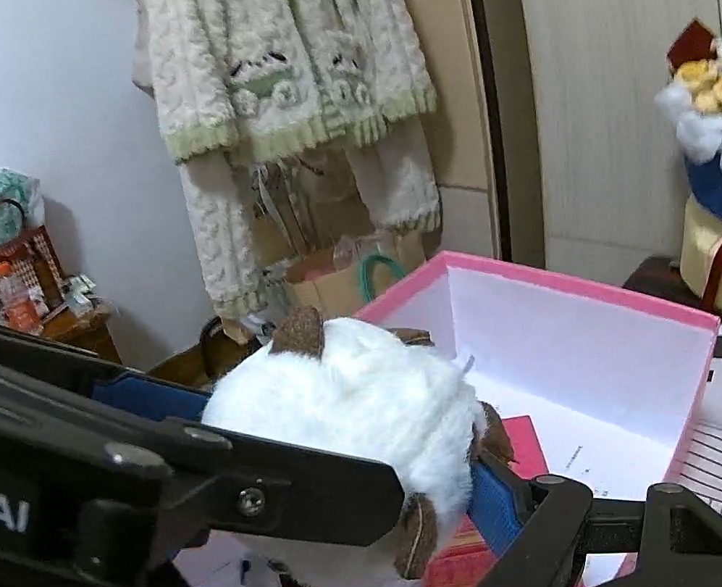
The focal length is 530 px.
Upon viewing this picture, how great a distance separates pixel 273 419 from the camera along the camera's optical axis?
0.385 feet

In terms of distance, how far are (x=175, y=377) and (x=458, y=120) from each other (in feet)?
3.797

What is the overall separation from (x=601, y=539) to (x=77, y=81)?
59.77 inches

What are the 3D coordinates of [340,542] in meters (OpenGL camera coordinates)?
(-0.004, -0.048, -0.097)

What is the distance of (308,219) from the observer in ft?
5.219

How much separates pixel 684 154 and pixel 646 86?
22.8cm

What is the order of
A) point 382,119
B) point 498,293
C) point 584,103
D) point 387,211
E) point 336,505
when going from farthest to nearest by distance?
point 387,211
point 382,119
point 584,103
point 498,293
point 336,505

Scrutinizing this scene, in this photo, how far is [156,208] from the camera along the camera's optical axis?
1486 mm

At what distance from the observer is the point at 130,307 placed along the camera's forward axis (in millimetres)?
1503

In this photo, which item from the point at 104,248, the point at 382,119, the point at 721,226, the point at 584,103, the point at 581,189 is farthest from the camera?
the point at 104,248

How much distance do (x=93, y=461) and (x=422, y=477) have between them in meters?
0.078

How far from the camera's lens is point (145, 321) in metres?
1.550

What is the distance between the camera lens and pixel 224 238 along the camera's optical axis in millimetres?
1016

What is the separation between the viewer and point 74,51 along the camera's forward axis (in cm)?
119.0

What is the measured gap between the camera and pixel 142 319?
5.047ft

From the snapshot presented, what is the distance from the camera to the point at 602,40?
0.786 metres

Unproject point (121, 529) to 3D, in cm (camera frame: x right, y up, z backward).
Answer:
(-2.7, -2.7, -5.3)

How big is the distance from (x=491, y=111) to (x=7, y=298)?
100.9 centimetres

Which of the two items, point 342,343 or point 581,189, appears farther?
point 581,189

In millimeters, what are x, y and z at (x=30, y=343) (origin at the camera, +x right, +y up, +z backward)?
(-93, -13, -131)

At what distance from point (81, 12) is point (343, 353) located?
4.892ft

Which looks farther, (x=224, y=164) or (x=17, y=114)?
(x=17, y=114)

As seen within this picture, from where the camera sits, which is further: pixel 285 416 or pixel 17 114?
pixel 17 114
